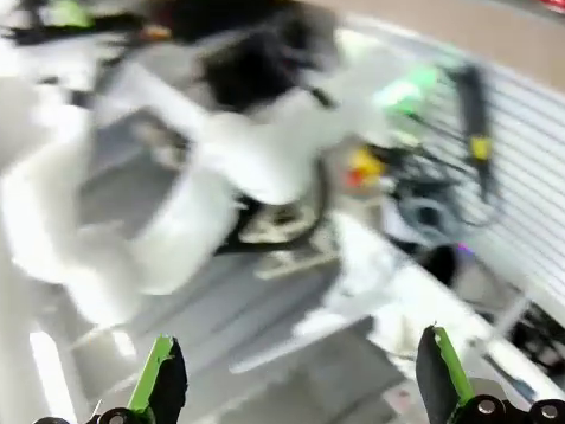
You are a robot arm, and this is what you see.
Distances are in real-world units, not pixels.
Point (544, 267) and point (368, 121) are four hundred thirty-eight millimetres apart.
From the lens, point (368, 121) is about seven hundred ninety-eight millimetres away.
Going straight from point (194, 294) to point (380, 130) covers three thousand one hundred thirty-nine millimetres.
